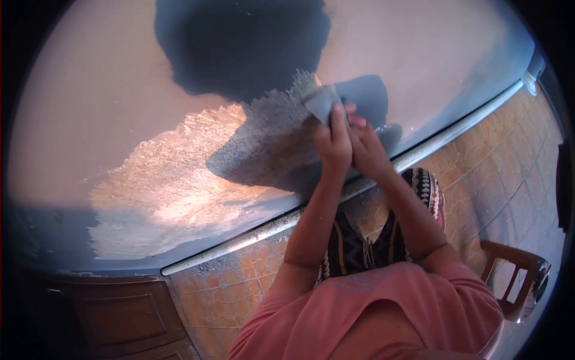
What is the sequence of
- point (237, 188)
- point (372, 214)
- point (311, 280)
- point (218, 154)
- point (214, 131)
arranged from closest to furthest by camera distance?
point (214, 131) < point (218, 154) < point (311, 280) < point (237, 188) < point (372, 214)

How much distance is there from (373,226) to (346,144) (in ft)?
2.00

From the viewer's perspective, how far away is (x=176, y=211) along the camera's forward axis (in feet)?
1.43

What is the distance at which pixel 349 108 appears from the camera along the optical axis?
27.5cm

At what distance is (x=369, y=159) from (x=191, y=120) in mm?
274

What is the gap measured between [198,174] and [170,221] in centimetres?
25.5

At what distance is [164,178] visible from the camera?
300 mm

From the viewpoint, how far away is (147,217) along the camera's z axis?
39.1cm

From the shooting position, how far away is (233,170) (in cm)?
38.1

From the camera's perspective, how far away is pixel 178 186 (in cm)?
33.9

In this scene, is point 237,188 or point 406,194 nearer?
point 406,194

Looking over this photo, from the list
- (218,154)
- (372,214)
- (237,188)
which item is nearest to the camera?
(218,154)

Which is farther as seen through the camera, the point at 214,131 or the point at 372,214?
the point at 372,214

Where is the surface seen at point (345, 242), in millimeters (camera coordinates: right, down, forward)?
(182, 186, 560)

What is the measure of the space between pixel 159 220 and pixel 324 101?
521 mm

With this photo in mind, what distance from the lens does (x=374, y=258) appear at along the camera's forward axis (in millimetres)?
453

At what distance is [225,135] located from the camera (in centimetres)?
28.0

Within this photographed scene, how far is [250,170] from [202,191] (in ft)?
0.42

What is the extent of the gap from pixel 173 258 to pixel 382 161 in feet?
3.82

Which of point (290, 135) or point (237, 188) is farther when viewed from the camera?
point (237, 188)

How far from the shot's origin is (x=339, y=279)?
11.84 inches

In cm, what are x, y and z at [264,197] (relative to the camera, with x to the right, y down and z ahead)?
(-8.1, 4.0, 59.4)

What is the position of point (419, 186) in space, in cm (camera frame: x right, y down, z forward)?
(30.0, 0.2, 34.7)
